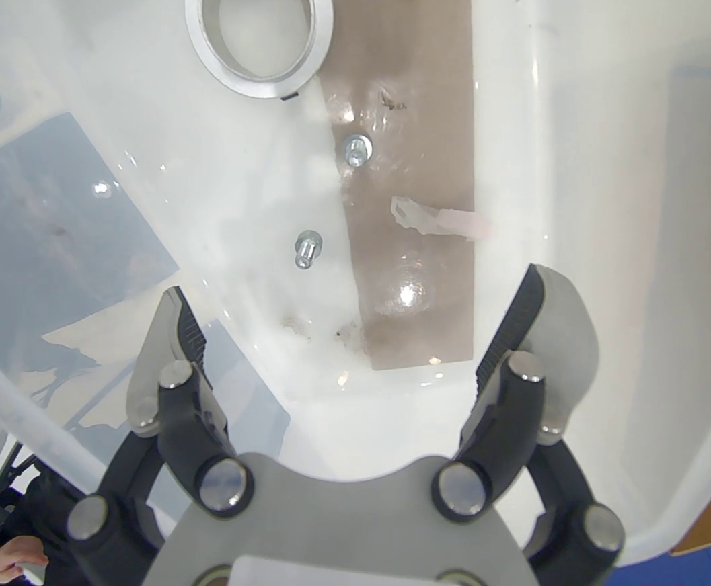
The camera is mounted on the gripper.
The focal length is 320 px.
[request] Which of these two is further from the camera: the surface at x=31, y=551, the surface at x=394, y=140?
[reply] surface at x=31, y=551
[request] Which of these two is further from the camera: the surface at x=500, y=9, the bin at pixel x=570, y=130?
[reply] bin at pixel x=570, y=130
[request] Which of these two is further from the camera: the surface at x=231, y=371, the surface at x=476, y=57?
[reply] surface at x=231, y=371
